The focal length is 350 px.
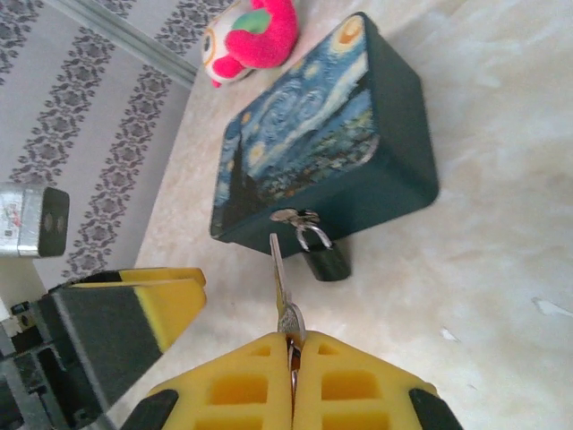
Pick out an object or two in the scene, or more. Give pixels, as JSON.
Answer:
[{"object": "slim metal key", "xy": [278, 269]}]

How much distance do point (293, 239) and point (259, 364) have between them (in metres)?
0.22

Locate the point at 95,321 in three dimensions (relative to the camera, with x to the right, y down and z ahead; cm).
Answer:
(-8.7, 4.7, 15.9)

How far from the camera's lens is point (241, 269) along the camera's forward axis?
386 mm

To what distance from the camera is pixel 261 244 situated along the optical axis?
30.2 cm

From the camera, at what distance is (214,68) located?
49.4 centimetres

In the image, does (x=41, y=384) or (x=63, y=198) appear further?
(x=63, y=198)

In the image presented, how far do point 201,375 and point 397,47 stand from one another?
0.33 m

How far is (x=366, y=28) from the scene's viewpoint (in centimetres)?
23.0

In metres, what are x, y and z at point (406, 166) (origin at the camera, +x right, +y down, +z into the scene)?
(0.070, -0.031, 0.205)

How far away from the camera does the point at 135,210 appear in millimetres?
755

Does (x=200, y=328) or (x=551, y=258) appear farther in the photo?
(x=200, y=328)

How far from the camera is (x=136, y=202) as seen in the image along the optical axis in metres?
0.76

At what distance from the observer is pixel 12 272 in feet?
0.66

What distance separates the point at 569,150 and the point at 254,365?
0.20 m

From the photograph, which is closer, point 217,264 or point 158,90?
point 217,264

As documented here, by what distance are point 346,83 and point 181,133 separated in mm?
588

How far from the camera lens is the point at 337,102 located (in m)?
0.23
